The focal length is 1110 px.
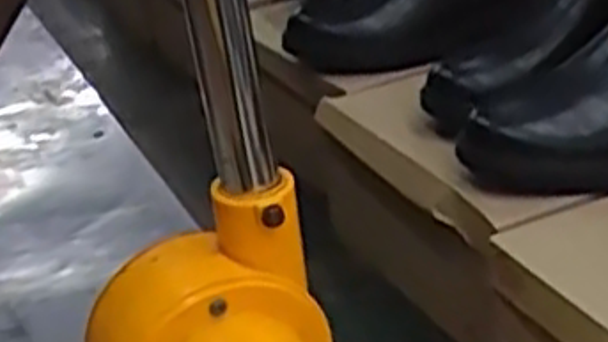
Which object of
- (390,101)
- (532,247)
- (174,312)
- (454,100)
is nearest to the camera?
(174,312)

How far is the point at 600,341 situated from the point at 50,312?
18.37 inches

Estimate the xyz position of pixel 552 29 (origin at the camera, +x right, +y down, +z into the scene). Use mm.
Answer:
(197, -112, 878)

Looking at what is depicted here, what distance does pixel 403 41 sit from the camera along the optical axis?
1.04 m

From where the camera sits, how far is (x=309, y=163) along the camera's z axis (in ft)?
3.22

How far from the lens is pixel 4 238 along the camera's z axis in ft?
3.39

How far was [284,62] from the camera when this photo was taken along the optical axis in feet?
3.40

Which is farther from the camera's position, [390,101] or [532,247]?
[390,101]

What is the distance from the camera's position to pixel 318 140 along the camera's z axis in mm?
971

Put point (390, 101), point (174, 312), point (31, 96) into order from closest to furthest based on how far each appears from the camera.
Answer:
point (174, 312)
point (390, 101)
point (31, 96)

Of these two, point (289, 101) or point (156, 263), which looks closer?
point (156, 263)

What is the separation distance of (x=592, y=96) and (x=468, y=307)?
0.18 metres

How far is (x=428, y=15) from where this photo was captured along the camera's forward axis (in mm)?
1034

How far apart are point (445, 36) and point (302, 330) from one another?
49.7cm

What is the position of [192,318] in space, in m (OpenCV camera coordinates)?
(-0.058, 0.077, 0.580)

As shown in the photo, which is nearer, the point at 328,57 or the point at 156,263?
the point at 156,263

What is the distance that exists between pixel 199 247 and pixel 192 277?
1.10 inches

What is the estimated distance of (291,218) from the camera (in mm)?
602

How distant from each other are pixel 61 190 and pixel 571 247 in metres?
0.57

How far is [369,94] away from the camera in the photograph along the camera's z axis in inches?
38.11

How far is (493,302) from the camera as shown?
772mm

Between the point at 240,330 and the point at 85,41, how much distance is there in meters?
1.04

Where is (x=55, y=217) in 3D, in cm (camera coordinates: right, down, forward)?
(-23.3, 4.3, 103.7)
